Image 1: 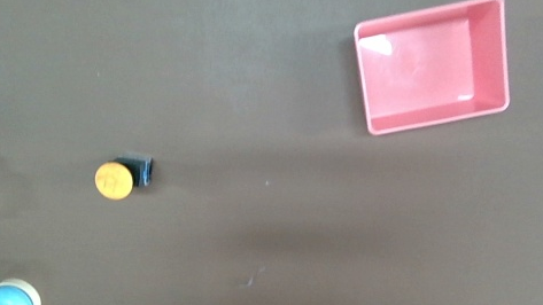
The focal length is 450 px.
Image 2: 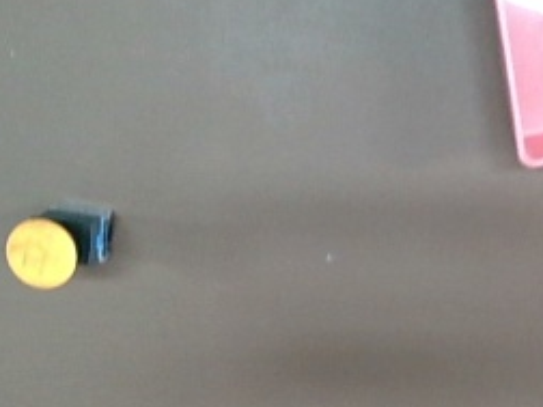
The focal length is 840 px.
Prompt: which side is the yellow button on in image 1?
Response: left

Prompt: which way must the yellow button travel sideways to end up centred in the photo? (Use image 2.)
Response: right

